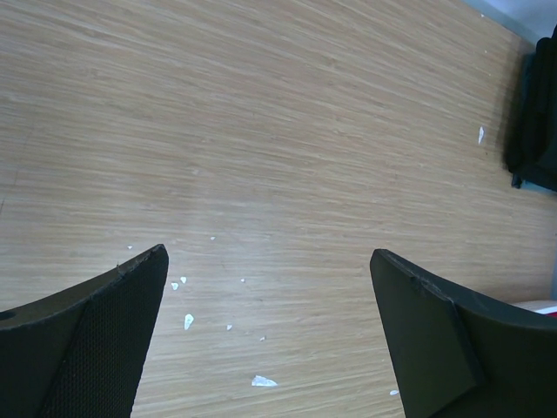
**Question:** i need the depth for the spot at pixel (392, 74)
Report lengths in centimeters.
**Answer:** ~46.4 centimeters.

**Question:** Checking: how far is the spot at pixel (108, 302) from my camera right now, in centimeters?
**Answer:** ~9.4 centimeters.

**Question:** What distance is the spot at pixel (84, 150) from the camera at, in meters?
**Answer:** ~0.302 meters.

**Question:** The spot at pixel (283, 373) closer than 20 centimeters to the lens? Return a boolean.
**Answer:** False

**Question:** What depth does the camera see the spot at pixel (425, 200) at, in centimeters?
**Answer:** ~51.1 centimeters.

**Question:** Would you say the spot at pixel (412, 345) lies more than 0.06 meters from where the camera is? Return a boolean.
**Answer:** True

